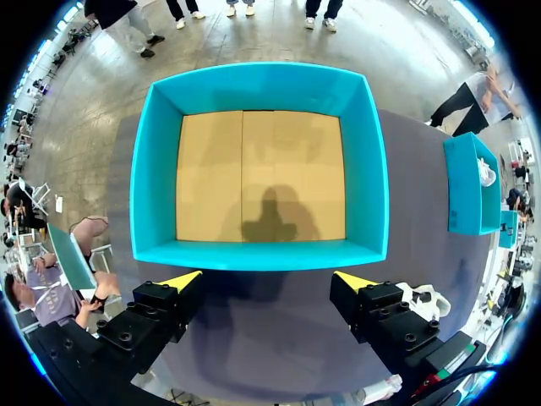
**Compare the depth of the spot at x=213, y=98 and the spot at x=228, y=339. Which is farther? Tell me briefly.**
Looks like the spot at x=228, y=339.

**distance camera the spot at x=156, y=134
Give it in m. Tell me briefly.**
Close to 0.256 m.

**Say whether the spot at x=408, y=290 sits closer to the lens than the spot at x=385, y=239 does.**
No.

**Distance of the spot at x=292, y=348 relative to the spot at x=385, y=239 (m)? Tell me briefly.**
0.353 m

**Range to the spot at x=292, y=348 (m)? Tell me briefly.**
0.345 m or so.

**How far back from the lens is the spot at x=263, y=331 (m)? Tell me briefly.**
About 0.345 m from the camera.

